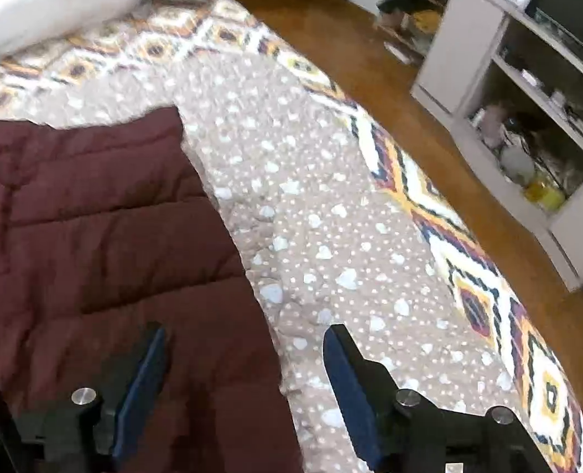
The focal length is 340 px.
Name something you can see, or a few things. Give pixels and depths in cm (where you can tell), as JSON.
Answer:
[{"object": "garment", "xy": [30, 248], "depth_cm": 12.0}, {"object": "white TV stand", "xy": [556, 126]}, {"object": "wooden floor", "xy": [390, 71], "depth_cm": 173.1}]

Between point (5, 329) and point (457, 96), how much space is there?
159.5cm

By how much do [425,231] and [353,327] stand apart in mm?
130

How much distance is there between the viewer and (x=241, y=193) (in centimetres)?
27.4

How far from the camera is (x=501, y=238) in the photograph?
1149 mm

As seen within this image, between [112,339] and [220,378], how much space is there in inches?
1.94

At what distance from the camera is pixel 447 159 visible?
4.383 ft

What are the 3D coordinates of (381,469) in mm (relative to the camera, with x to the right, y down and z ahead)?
(23, 53, 63)

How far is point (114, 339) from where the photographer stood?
12.3cm

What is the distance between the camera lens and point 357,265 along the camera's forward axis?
0.848 feet

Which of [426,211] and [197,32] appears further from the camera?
[197,32]

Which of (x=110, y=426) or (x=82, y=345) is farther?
(x=82, y=345)

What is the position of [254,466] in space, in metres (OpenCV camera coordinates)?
(-0.012, 0.096, 0.118)

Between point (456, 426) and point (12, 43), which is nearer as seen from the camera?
point (456, 426)

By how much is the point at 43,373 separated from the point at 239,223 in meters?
0.178

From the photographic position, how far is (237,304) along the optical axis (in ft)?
0.509

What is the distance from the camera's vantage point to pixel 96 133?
7.12 inches

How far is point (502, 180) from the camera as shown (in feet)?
4.057
